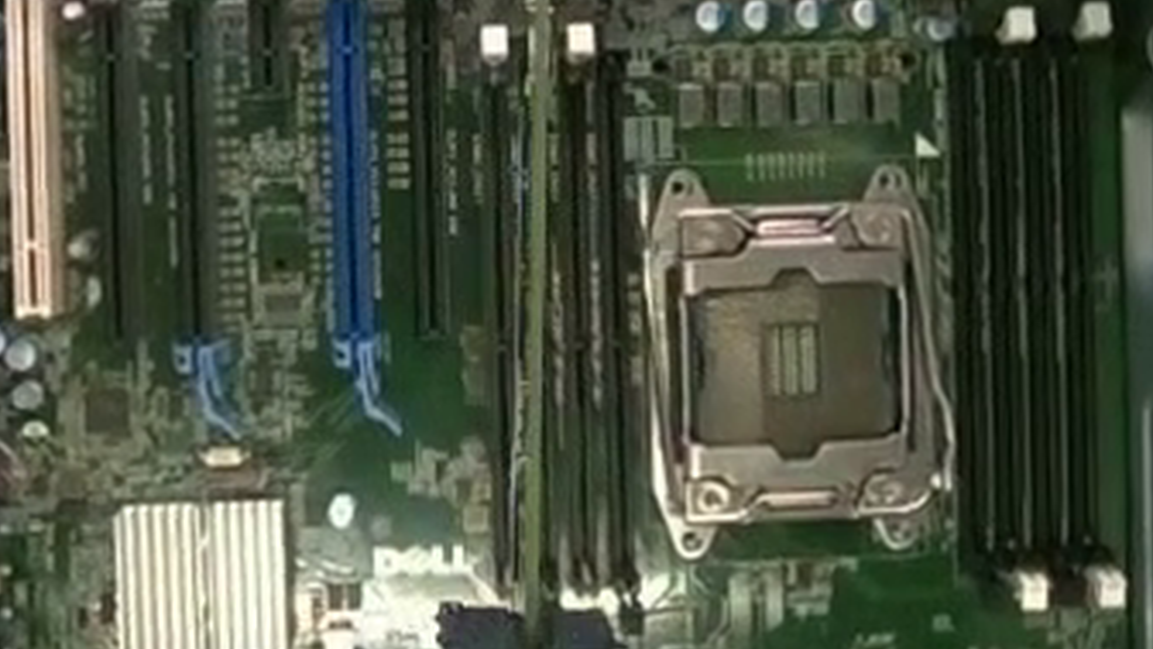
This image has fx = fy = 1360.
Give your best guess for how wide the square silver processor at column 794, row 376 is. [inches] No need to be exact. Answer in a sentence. The square silver processor at column 794, row 376 measures 3 in across.
